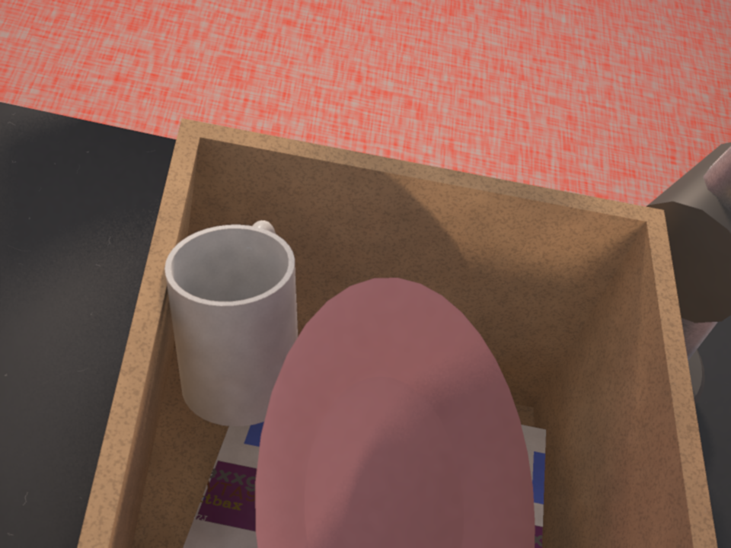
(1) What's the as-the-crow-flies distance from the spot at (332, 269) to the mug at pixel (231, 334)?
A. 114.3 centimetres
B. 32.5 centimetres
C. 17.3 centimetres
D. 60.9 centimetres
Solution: C.
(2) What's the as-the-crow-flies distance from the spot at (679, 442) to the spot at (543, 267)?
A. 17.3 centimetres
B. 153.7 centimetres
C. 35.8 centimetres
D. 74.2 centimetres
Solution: A.
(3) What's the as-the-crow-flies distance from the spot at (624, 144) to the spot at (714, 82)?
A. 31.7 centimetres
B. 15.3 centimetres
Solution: A.
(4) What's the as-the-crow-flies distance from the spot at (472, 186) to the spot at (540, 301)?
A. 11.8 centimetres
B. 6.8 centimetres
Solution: A.
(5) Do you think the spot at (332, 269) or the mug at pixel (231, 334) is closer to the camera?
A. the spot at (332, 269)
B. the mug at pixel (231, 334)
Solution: B.
